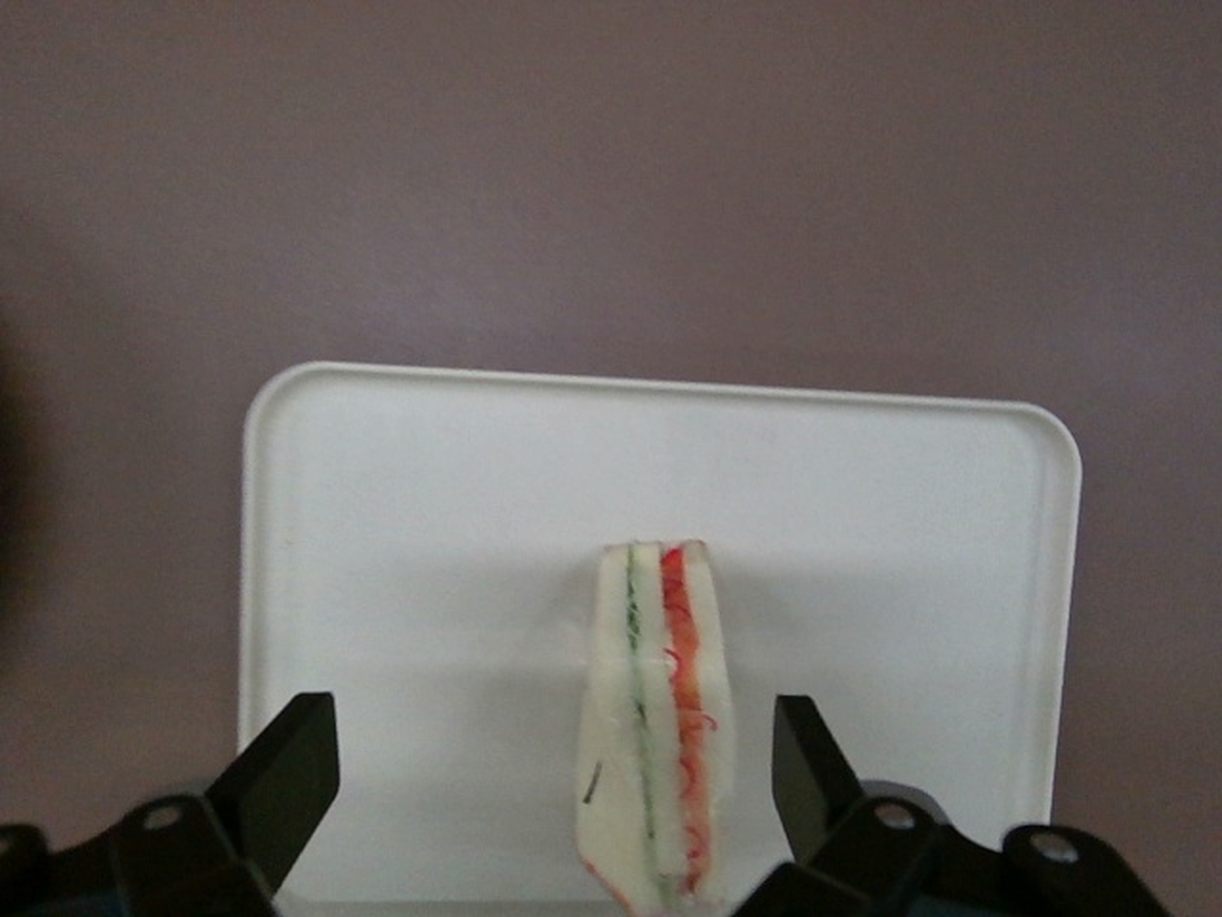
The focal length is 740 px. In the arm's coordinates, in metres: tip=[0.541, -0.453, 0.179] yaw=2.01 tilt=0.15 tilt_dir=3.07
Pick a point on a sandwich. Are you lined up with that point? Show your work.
Sandwich: at (655, 746)
Going straight down, the gripper lands at: (559, 570)
Offset right in the image ~ 0.031 m
Offset up in the image ~ -0.042 m
Image right, in the arm's axes = (cos(yaw), sin(yaw)) = (cos(2.01), sin(2.01)) = (-0.425, 0.905)
Image up, in the arm's axes = (-sin(yaw), cos(yaw)) = (-0.905, -0.425)
Move = offset right * image right + offset up * image up = 0.031 * (-0.425, 0.905) + (-0.042) * (-0.905, -0.425) = (0.025, 0.046) m
Target = tip + move = (0.541, -0.453) + (0.025, 0.046) = (0.566, -0.407) m
Length of the move = sqrt(0.025**2 + 0.046**2) = 0.052 m
Lined up (within 0.02 m)? 0.052 >= 0.02, so no
